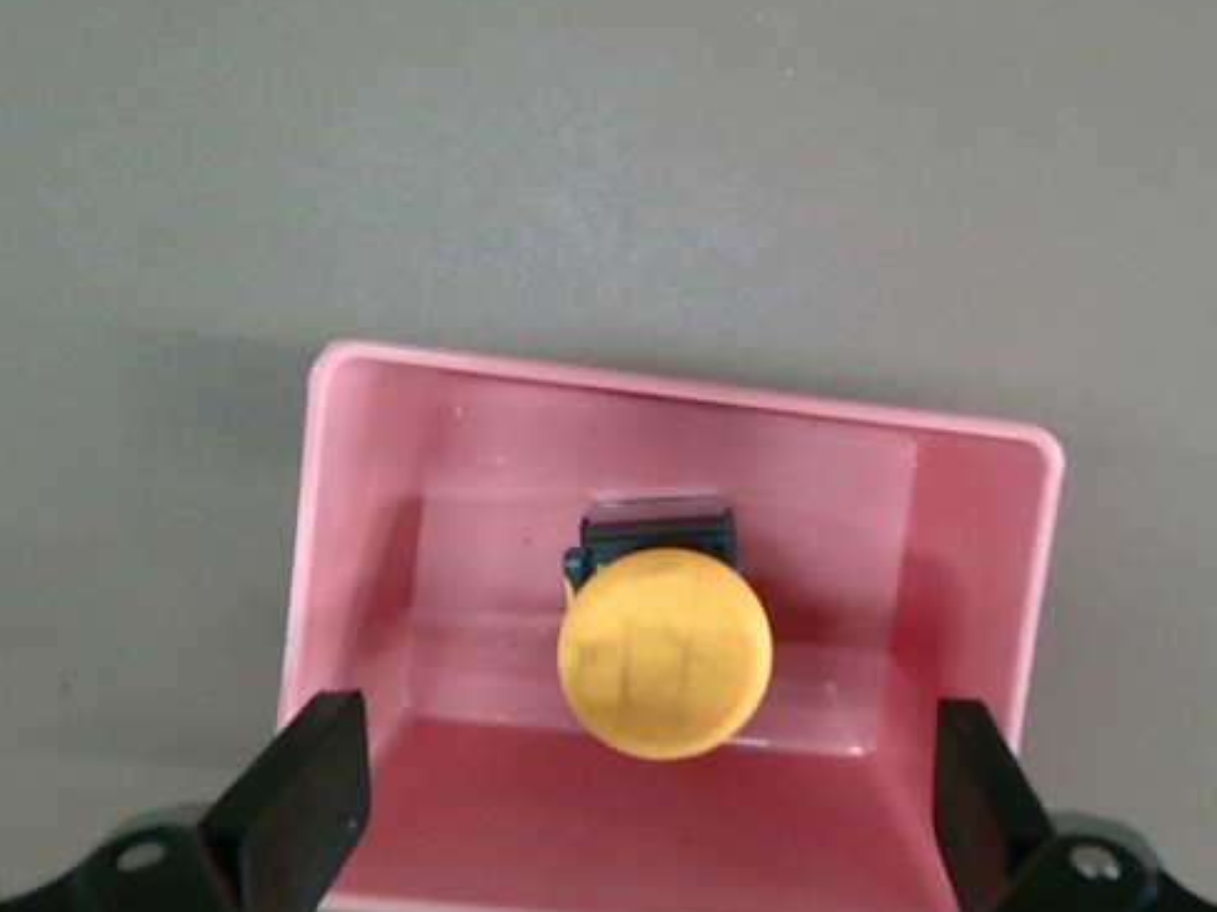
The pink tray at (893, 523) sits 257 mm from the camera.
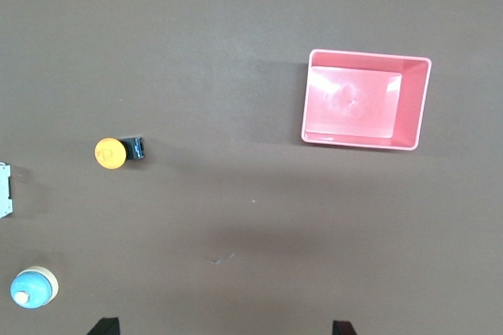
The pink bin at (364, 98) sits 497 mm from the camera.
